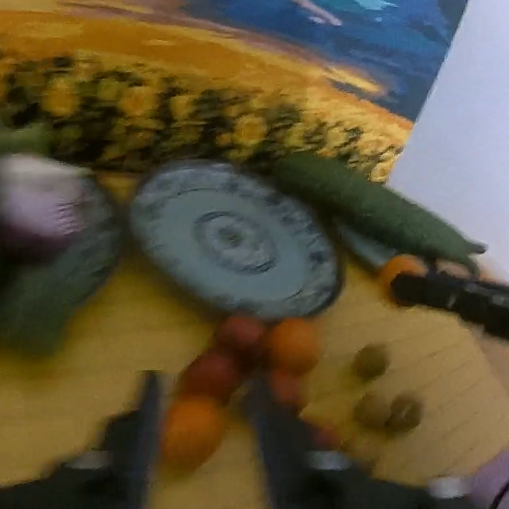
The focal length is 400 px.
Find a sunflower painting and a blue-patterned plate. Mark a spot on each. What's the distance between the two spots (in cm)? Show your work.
Sunflower painting: at (246, 1), depth ≈ 26.1 cm
Blue-patterned plate: at (246, 247), depth ≈ 30.6 cm
Offset in the image plane ≈ 19.9 cm
Depth offset = 30.6 - 26.1 = 4.5 cm
Distance = √(offset in the image plane² + depth offset²) = √(19.9² + 4.5²) = 20.4 cm
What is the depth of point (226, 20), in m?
0.268
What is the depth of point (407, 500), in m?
0.065
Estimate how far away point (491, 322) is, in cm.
15.5
